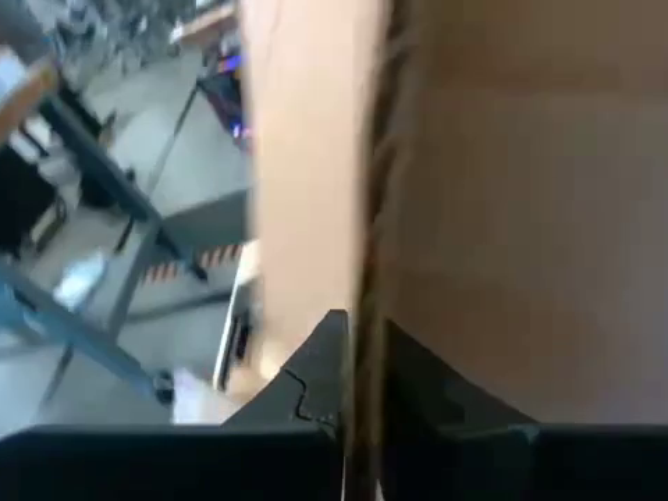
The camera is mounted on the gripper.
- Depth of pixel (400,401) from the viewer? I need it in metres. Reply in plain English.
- The distance between the camera and pixel (400,401) comes out to 0.071 m.
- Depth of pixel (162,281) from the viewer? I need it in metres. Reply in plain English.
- The distance between the camera and pixel (162,281) comes out to 2.254 m.
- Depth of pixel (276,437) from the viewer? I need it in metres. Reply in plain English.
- The distance between the camera and pixel (276,437) comes out to 0.034 m.
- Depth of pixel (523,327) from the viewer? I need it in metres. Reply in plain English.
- The distance between the camera and pixel (523,327) comes out to 0.166 m.
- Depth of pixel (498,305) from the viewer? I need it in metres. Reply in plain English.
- The distance between the camera and pixel (498,305) comes out to 0.168 m.
